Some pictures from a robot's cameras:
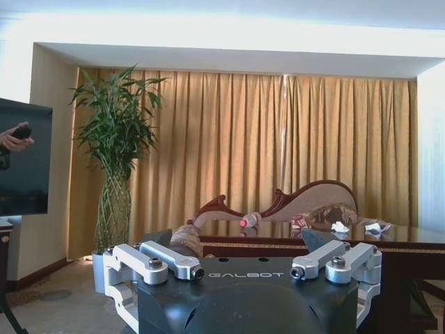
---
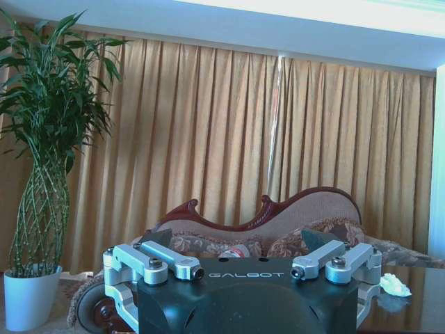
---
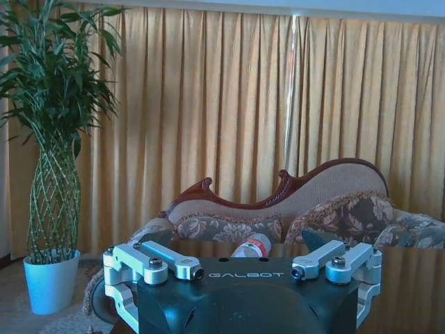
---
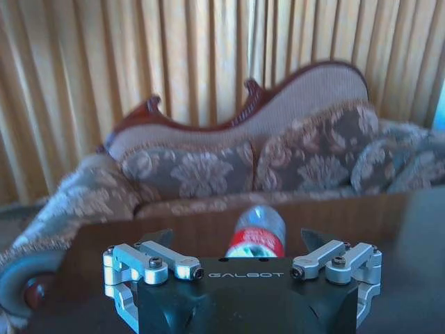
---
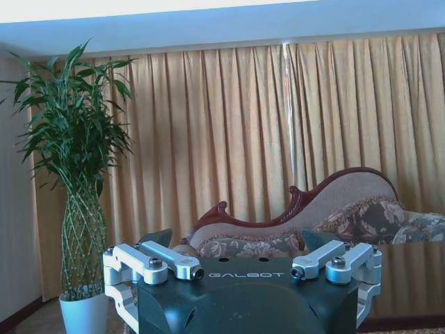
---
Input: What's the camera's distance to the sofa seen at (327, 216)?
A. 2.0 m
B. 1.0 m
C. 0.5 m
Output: A.
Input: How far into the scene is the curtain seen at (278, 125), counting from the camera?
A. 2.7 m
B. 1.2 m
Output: A.
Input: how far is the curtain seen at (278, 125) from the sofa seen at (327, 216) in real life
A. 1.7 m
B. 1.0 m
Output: B.
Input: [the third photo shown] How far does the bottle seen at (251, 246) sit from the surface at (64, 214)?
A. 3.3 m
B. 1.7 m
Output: B.
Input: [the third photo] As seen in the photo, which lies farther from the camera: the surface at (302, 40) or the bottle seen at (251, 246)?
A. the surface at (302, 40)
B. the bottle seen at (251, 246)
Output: A.
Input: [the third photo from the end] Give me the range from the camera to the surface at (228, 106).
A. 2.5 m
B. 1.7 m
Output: A.
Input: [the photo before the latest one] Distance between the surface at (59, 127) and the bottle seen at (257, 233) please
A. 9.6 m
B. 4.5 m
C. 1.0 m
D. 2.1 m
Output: D.
